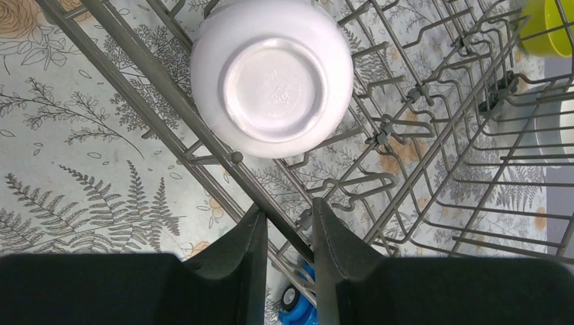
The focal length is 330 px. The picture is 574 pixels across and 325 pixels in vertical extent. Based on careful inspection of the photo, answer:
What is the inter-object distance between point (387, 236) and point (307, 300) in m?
0.134

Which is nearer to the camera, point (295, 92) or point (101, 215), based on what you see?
point (295, 92)

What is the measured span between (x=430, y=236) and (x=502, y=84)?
25.0 centimetres

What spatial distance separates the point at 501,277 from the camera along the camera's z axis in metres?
0.032

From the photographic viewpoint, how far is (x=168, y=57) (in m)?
0.268

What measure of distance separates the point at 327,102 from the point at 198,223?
0.526ft

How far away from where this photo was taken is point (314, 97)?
0.183m

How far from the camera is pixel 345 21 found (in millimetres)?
346

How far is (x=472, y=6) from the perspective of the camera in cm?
45.1

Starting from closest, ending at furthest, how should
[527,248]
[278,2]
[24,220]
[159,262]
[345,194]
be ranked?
[159,262], [278,2], [24,220], [345,194], [527,248]

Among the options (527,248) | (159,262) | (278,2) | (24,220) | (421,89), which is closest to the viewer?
(159,262)

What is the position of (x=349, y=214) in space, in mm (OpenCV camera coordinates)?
(67, 56, 351)

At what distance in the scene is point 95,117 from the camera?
245mm

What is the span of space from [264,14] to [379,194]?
25.6 centimetres

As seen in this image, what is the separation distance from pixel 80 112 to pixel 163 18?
3.74 inches

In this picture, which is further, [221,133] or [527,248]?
[527,248]

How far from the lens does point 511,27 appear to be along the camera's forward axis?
49.3cm

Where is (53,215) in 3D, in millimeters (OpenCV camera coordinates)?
(-164, 37, 233)

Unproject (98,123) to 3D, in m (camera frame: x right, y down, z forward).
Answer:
(-0.139, -0.029, 0.246)

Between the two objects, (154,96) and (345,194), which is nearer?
(154,96)

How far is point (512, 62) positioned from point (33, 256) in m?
0.631

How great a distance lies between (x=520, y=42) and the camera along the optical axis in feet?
1.651

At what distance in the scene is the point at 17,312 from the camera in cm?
3.2
